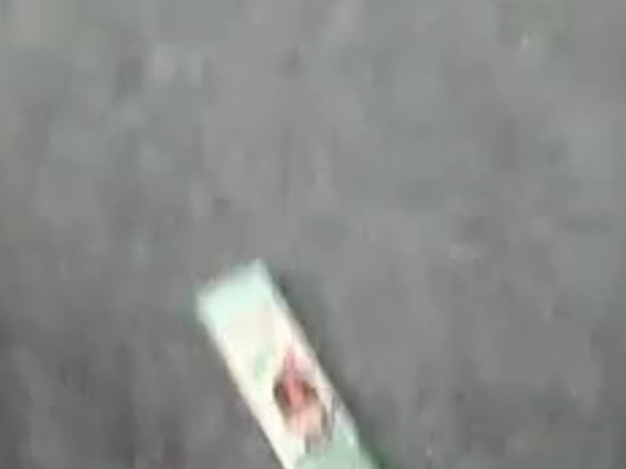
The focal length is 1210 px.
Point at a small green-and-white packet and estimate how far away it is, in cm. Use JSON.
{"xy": [295, 405], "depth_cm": 24.8}
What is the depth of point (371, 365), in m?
0.268
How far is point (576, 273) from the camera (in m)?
0.280
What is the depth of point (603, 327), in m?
0.278
